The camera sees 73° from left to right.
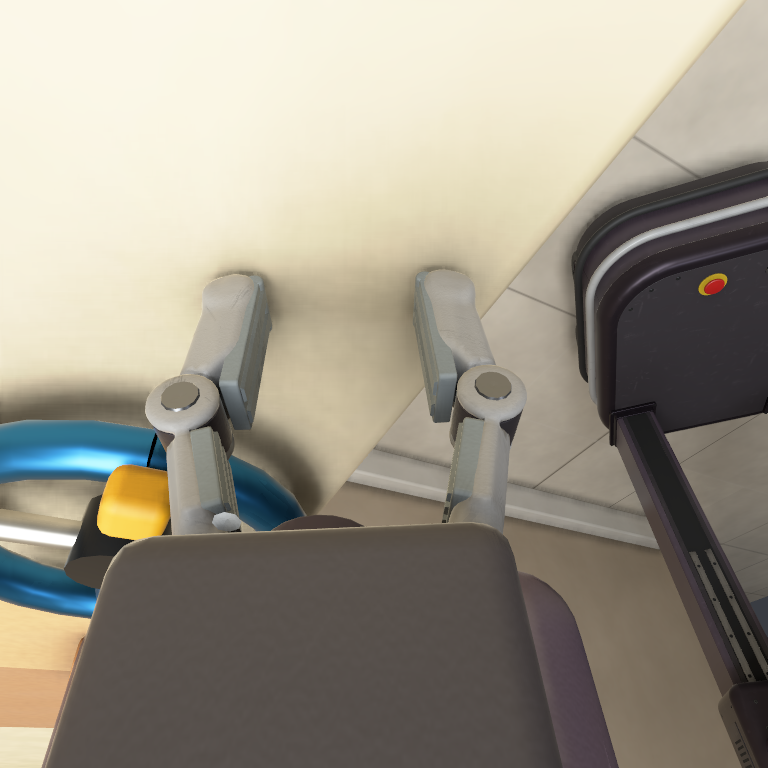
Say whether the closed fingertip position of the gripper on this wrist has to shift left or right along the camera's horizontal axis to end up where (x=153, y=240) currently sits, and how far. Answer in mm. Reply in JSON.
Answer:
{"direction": "left", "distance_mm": 40}

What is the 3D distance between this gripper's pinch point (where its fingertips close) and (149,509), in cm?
6.2

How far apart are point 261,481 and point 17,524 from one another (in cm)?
8.0

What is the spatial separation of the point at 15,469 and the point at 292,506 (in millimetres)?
73

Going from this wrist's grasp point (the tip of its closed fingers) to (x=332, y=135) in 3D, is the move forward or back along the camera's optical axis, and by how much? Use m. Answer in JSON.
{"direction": "back", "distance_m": 0.021}

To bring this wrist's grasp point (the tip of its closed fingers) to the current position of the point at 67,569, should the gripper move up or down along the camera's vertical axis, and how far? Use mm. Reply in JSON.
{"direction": "down", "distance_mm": 72}

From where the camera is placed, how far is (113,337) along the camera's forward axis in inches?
5.23

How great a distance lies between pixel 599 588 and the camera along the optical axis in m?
1.910

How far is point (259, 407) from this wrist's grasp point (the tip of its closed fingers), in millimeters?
51

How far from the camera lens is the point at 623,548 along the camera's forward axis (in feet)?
6.939

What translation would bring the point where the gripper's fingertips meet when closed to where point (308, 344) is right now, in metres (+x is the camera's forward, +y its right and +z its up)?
(0.019, -0.010, -0.003)

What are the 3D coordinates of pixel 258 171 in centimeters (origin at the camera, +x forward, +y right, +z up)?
(10.2, -2.5, 4.2)

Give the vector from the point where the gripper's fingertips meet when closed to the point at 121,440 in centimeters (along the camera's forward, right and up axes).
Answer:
(1.3, -5.7, -2.8)

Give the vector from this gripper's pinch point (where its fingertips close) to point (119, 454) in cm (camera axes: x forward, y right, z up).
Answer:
(1.2, -5.7, -3.1)

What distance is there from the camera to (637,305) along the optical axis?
96.2cm

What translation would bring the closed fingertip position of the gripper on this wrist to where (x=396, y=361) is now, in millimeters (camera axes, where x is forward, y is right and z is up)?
(26, 13, -7)

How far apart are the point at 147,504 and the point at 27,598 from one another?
116 mm

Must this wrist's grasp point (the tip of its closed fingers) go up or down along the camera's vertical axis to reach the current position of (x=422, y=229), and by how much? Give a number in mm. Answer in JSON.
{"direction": "up", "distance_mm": 21}

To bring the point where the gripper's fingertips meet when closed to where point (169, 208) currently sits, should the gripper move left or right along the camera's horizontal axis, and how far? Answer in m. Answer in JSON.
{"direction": "left", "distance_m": 0.035}

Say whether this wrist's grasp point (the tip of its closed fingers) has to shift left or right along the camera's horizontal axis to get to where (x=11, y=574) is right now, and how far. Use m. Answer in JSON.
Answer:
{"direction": "left", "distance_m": 0.124}
